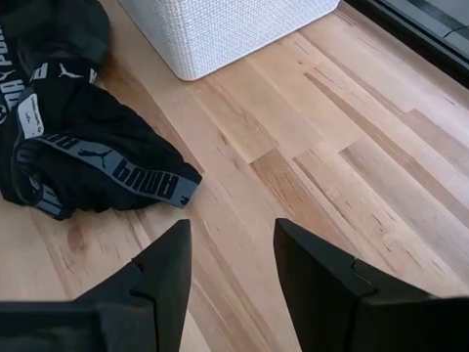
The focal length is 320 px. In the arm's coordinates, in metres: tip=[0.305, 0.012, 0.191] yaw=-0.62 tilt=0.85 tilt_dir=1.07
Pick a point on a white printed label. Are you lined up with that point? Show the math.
White printed label: pixel (28, 111)
Spot straight below the gripper: (249, 302)
Gap right in the image ≈ -0.232 m
Gap up in the image ≈ 0.193 m
Image right, in the arm's axes = (cos(yaw), sin(yaw)) = (cos(-0.62), sin(-0.62)) = (0.814, -0.581)
Image up, in the arm's axes = (-sin(yaw), cos(yaw)) = (0.581, 0.814)
Move = gap right · image right + gap up · image up = -0.232 · (0.814, -0.581) + 0.193 · (0.581, 0.814) = (-0.077, 0.292) m
New position = tip + move = (0.305, 0.012) + (-0.077, 0.292) = (0.228, 0.304) m
Length of the move = √((-0.077)² + 0.292²) = 0.302 m
Lined up (within 0.02 m)? 0.302 ≥ 0.02, so no
